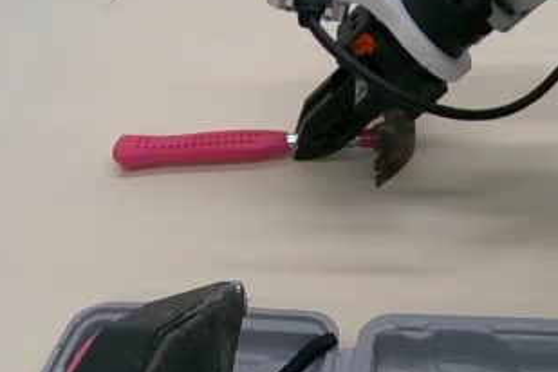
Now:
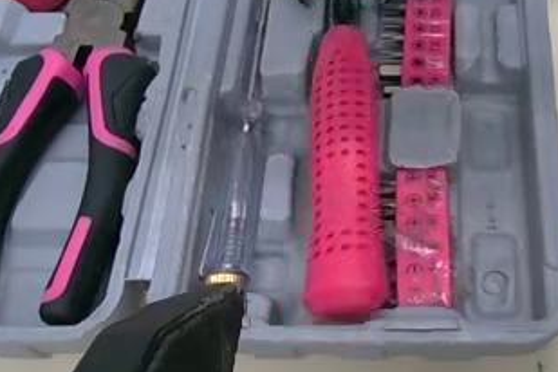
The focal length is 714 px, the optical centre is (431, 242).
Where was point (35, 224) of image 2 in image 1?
out of view
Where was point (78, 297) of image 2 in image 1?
out of view
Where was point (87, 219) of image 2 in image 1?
out of view
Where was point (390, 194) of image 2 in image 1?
out of view
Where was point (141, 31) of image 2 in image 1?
out of view
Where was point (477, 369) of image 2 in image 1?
out of view
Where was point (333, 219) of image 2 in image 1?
out of view
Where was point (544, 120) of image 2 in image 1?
out of view
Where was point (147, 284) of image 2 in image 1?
out of view
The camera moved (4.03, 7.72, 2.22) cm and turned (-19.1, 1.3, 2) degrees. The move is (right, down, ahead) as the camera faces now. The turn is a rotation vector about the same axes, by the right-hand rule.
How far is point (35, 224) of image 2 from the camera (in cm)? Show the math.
In image 1: out of view, so can't triangulate
Estimated depth ≈ 21.8 cm
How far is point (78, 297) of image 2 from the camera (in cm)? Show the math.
In image 1: out of view, so can't triangulate
Estimated depth ≈ 19.8 cm
